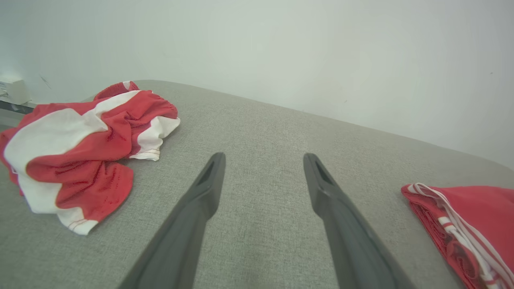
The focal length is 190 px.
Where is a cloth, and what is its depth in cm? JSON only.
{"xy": [66, 143], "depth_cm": 16.1}
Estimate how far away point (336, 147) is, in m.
0.318
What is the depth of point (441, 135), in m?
0.636
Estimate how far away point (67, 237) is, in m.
0.151
